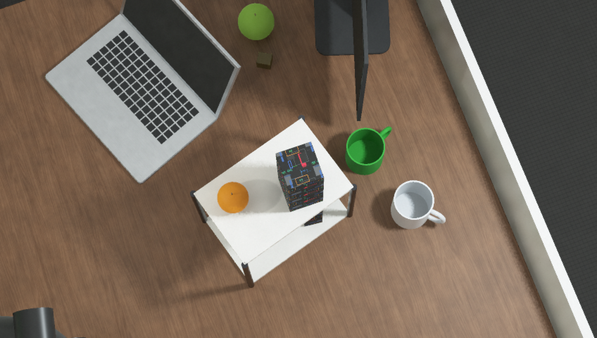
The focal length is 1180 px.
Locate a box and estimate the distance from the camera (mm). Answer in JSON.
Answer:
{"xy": [300, 176], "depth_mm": 2144}

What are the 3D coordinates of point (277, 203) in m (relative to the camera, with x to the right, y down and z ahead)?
(-0.041, 0.069, 2.333)

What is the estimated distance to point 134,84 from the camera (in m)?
2.658

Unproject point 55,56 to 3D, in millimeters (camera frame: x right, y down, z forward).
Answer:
(-552, -255, 2690)

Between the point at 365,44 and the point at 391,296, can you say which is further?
the point at 391,296

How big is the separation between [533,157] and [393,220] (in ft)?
3.180

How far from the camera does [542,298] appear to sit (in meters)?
2.580

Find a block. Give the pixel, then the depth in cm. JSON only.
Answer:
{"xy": [264, 60], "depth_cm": 264.9}

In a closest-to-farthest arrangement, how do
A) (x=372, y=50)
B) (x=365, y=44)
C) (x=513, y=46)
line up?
(x=365, y=44) → (x=372, y=50) → (x=513, y=46)

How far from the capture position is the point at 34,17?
2.714 metres

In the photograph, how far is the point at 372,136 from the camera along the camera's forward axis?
8.498ft

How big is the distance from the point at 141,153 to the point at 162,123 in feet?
0.267

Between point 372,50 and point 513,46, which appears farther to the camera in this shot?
point 513,46

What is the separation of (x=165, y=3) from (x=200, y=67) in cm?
15.9

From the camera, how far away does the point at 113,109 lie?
264.6cm

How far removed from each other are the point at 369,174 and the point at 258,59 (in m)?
0.358

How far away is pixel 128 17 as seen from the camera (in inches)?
105.63

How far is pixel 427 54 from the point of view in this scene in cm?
268.2

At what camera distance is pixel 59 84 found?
8.733 ft
